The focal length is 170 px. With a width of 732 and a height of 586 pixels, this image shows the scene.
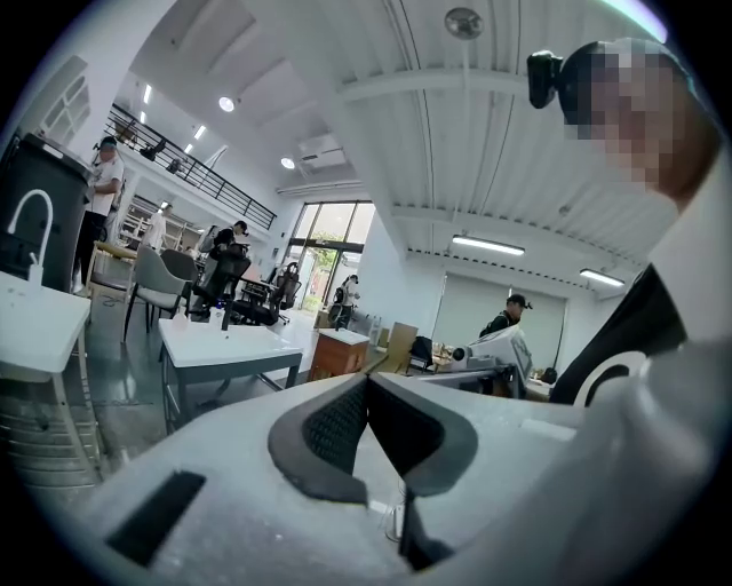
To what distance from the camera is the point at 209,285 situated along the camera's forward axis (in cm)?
165.8

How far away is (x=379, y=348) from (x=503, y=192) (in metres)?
4.08

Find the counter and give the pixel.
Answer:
[40,326]

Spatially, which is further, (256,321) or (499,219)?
(499,219)

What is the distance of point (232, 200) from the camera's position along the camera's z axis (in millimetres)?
4970

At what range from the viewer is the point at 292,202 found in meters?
6.96

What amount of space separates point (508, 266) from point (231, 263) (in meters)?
5.63

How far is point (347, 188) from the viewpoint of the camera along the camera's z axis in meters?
5.73

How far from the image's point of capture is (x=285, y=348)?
932 millimetres

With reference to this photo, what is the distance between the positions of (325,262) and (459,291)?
178.36 inches

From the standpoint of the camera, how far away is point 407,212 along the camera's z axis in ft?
8.81

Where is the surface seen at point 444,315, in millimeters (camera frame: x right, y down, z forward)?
(2009, 653, 4199)

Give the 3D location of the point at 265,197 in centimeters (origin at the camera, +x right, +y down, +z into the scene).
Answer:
(-422.6, -390.8, 618.5)

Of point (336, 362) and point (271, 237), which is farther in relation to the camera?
point (271, 237)

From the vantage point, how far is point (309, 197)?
22.034 feet

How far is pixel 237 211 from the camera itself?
5257 millimetres

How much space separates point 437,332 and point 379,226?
3.51 meters

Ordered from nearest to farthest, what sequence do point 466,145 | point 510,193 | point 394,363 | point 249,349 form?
1. point 249,349
2. point 466,145
3. point 510,193
4. point 394,363
